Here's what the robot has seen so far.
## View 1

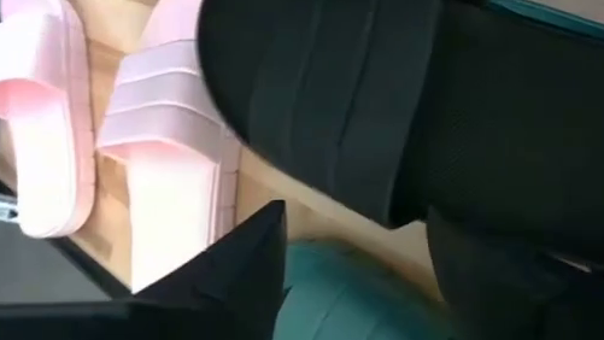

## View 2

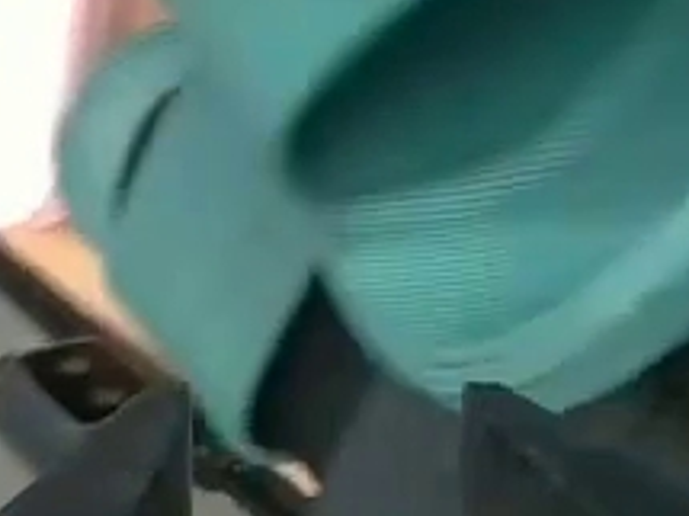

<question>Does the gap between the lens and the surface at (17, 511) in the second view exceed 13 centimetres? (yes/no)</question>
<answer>no</answer>
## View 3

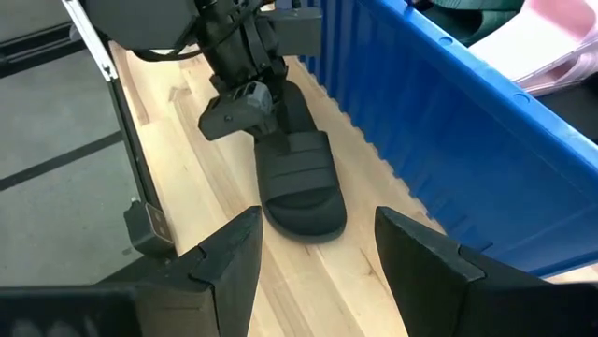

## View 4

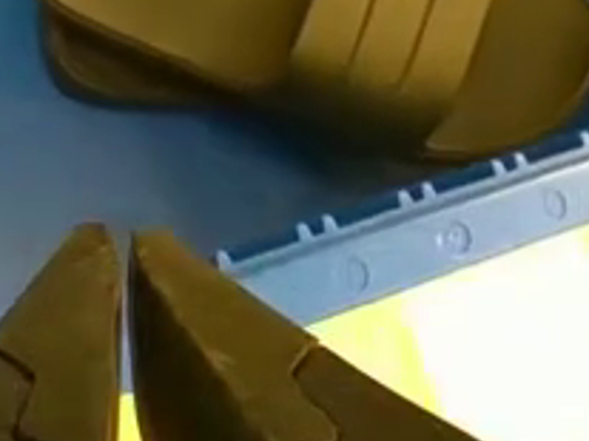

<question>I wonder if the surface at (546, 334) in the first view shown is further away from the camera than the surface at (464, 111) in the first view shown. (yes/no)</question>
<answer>no</answer>
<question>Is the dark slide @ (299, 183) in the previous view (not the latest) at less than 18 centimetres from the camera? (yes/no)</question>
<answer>no</answer>
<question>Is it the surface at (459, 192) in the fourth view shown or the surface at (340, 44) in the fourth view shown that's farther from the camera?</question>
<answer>the surface at (340, 44) in the fourth view shown</answer>
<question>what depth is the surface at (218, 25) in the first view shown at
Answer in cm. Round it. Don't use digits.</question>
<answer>twenty centimetres</answer>
